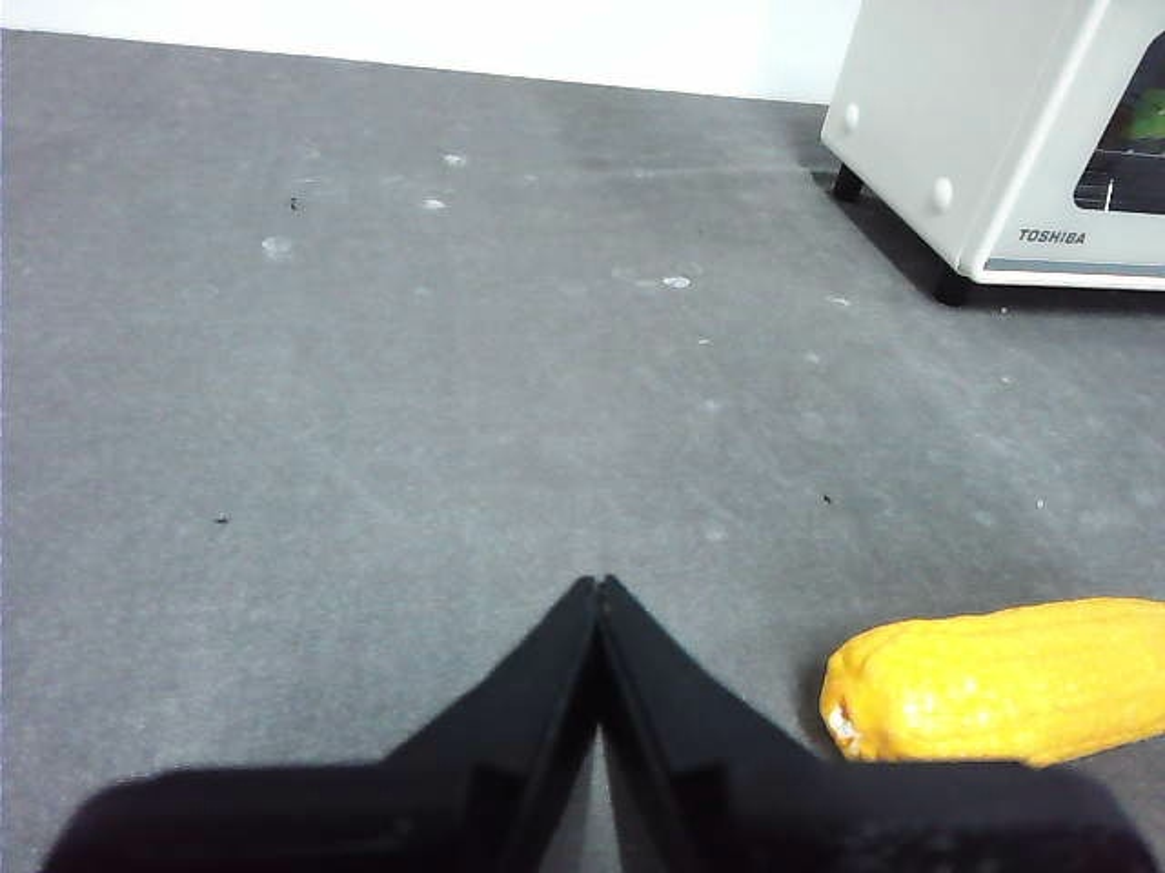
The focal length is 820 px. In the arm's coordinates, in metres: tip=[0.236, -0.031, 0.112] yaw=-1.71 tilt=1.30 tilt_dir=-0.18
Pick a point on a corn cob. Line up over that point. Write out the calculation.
Corn cob: at (1002, 682)
Going straight down, the gripper lands: below the image
Gap right in the image: about 0.112 m
Gap up in the image: about 0.051 m
Image right, in the arm's axes = (cos(yaw), sin(yaw)) = (cos(-1.71), sin(-1.71)) = (-0.139, -0.990)
Image up, in the arm's axes = (-sin(yaw), cos(yaw)) = (0.990, -0.139)
Move = gap right * image right + gap up * image up = 0.112 * (-0.139, -0.990) + 0.051 * (0.990, -0.139) = (0.035, -0.118) m
Target = tip + move = (0.236, -0.031) + (0.035, -0.118) = (0.271, -0.149) m
Distance to move = sqrt(0.035^2 + (-0.118)^2) = 0.123 m
Already lined up (within 0.02 m)? 0.123 >= 0.02, so no
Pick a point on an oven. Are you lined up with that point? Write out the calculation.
Oven: at (983, 128)
Going straight down, the gripper lands: below the image
Gap right in the image: about 0.199 m
Gap up in the image: about 0.352 m
Image right, in the arm's axes = (cos(yaw), sin(yaw)) = (cos(-1.71), sin(-1.71)) = (-0.139, -0.990)
Image up, in the arm's axes = (-sin(yaw), cos(yaw)) = (0.990, -0.139)
Move = gap right * image right + gap up * image up = 0.199 * (-0.139, -0.990) + 0.352 * (0.990, -0.139) = (0.321, -0.246) m
Target = tip + move = (0.236, -0.031) + (0.321, -0.246) = (0.557, -0.277) m
Distance to move = sqrt(0.321^2 + (-0.246)^2) = 0.404 m
Lined up (within 0.02 m)? 0.404 >= 0.02, so no
